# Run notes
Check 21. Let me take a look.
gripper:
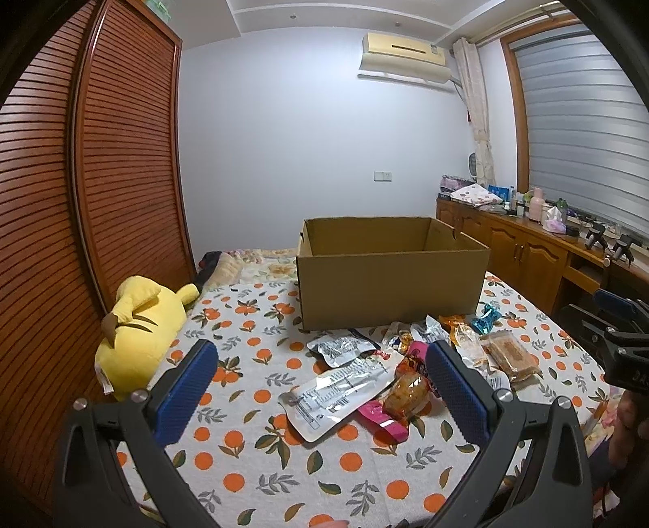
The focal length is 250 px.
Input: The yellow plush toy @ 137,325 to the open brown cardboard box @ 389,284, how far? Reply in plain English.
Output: Close to 54.4 centimetres.
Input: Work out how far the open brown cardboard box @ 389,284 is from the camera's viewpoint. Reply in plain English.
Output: That's 34.1 centimetres.
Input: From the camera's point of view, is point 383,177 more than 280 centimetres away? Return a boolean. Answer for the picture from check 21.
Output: false
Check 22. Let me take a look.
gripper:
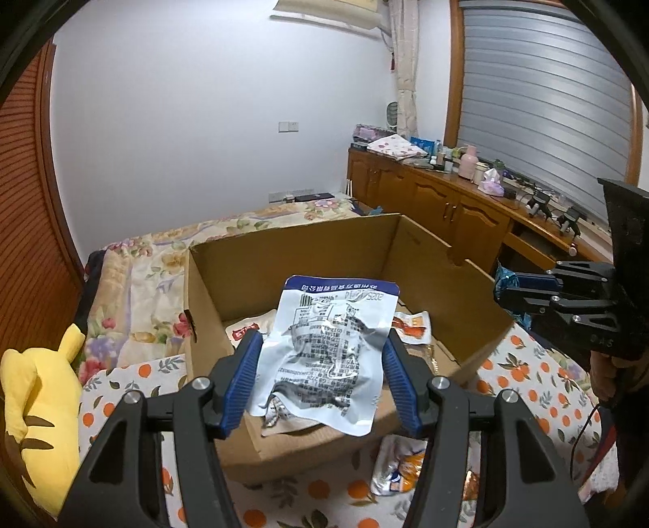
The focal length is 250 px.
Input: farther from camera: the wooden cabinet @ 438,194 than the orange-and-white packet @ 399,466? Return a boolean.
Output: true
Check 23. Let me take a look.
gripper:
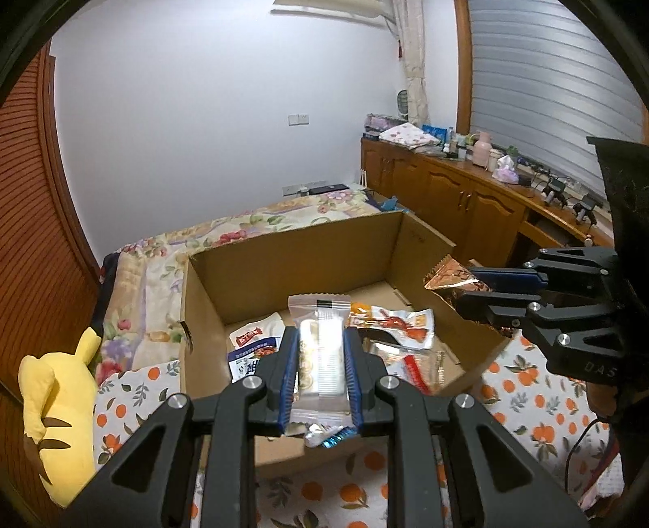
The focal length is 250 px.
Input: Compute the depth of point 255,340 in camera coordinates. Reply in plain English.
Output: About 30.3 centimetres from the camera.
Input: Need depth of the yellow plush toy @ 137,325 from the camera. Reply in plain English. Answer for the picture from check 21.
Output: I'd say 45.1 centimetres.
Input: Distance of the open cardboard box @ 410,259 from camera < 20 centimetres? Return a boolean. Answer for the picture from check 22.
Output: false
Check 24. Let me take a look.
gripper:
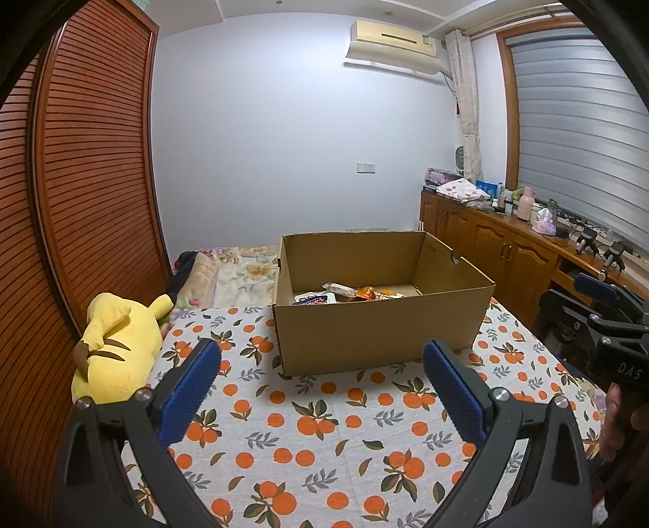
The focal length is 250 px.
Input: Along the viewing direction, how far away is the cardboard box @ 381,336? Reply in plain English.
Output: The cardboard box @ 381,336 sits about 29.6 centimetres away.
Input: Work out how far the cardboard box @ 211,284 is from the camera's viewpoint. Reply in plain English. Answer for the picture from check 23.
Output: That's 29.0 centimetres.
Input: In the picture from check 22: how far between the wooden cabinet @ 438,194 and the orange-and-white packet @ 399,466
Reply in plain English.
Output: 153.2 centimetres
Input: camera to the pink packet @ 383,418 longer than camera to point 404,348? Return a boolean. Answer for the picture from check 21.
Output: false
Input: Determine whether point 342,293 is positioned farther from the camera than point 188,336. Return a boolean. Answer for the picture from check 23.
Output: true
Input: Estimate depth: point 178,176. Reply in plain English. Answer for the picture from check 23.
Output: I'd estimate 153.6 centimetres.
